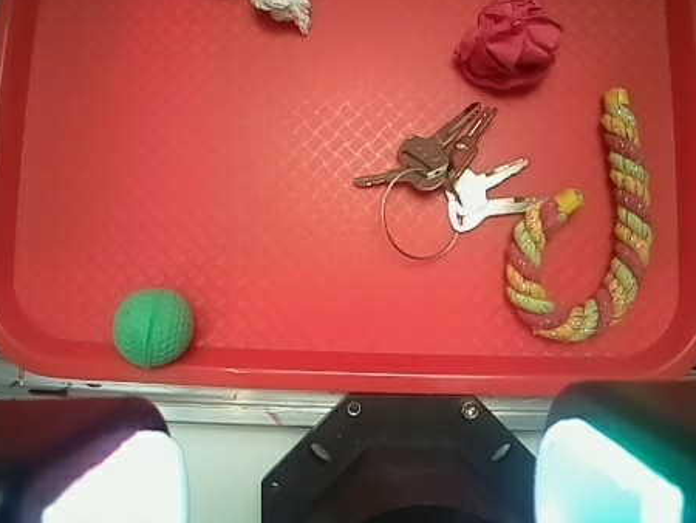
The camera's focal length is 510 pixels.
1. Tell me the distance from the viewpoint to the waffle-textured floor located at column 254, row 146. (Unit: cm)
approximately 27.1 centimeters
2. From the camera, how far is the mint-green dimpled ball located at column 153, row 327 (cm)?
approximately 23.7 centimeters
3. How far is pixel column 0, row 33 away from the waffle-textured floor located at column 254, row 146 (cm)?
approximately 15.5 centimeters
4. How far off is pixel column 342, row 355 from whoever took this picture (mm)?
approximately 264 millimeters
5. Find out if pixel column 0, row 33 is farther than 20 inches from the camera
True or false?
false
